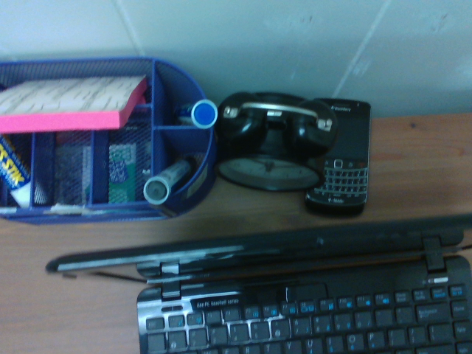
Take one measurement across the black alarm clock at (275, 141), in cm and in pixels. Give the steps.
Real size ≈ 8.4 cm
Endpoints: (216, 133), (330, 150)
Size in the image = √((330 - 216)² + (150 - 133)²) = 115 px
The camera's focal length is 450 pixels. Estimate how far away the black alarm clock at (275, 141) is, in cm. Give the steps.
Distance from the camera = focal length × real size / size in the image = 450 × 8.4 / 115 = 32.9 cm
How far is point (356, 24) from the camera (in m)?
0.32
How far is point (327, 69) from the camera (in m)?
0.39
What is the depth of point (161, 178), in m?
0.29
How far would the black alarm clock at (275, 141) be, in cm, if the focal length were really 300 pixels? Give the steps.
Distance from the camera = focal length × real size / size in the image = 300 × 8.4 / 115 = 21.9 cm
